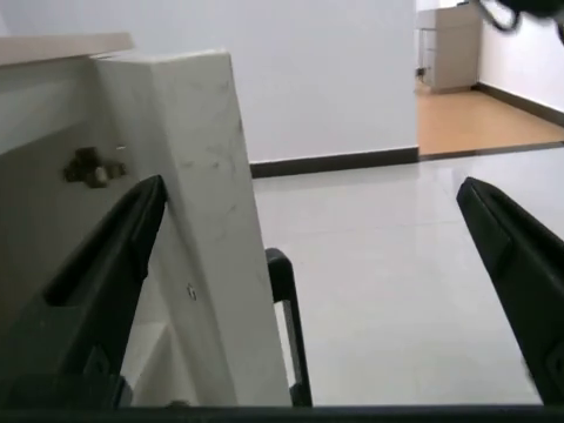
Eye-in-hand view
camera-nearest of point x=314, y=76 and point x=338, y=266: point x=338, y=266
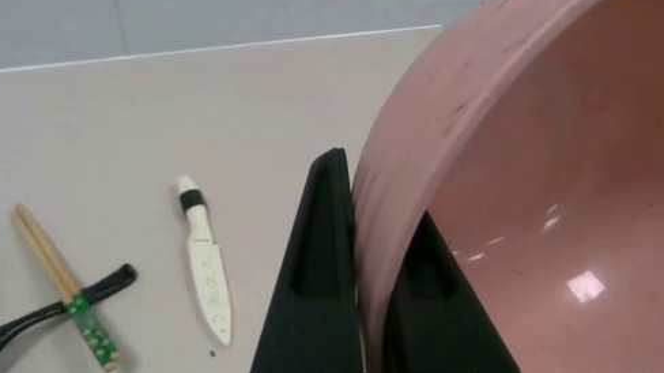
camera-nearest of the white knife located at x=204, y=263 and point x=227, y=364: point x=227, y=364
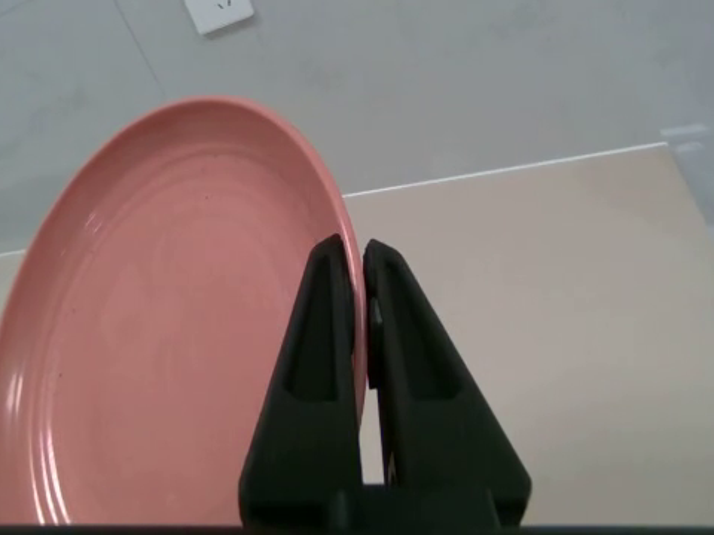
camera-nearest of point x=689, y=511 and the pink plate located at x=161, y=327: pink plate located at x=161, y=327
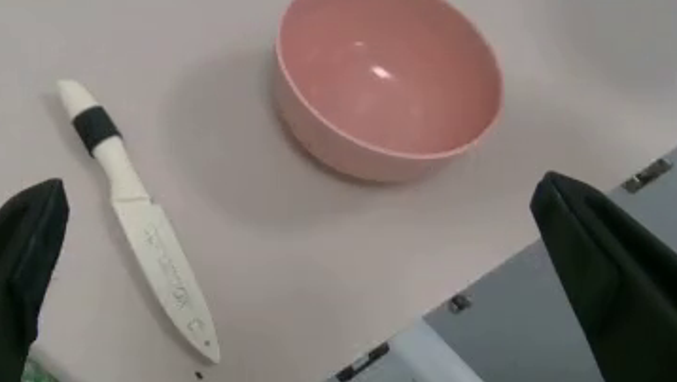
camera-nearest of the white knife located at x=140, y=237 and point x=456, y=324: white knife located at x=140, y=237
